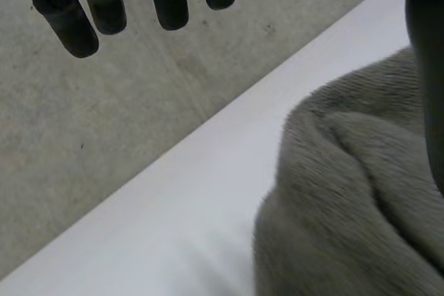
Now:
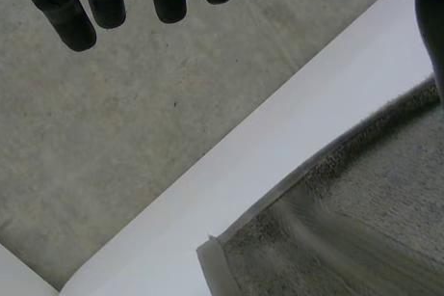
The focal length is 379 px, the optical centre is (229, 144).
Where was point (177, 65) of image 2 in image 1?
[87, 108]
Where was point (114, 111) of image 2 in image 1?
[15, 150]
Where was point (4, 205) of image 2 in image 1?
out of view
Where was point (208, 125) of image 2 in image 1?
[115, 168]
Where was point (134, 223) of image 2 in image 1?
[28, 264]
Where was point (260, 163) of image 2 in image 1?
[155, 222]
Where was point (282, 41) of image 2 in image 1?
[193, 92]
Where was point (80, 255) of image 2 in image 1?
out of view
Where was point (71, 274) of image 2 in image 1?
out of view
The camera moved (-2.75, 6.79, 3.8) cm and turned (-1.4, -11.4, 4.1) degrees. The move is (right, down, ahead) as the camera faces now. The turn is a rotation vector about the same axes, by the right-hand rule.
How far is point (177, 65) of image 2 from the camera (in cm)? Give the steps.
In image 1: (87, 108)
Lens distortion: small
Without the rotation = (87, 108) rotated by (1.4, 11.4, -4.1) degrees = (165, 108)
Parallax in y = 108 - 65 = 43 px
Pixels from centre = 108 - 144 = -36 px
Depth = (focal length * move down - pixels from centre * move ahead) / parallax = (379 * 6.79 - (-36) * 3.8) / 43 = (2573.41 - (-136.8)) / 43 = 2710.21 / 43 = 63.0 cm
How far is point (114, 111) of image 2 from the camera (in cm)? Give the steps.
In image 1: (15, 150)
Lens distortion: small
Without the rotation = (15, 150) rotated by (1.4, 11.4, -4.1) degrees = (106, 152)
Parallax in y = 152 - 111 = 41 px
Pixels from centre = 152 - 144 = 8 px
Depth = (focal length * move down - pixels from centre * move ahead) / parallax = (379 * 6.79 - 8 * 3.8) / 41 = (2573.41 - 30.4) / 41 = 2543.01 / 41 = 62.0 cm
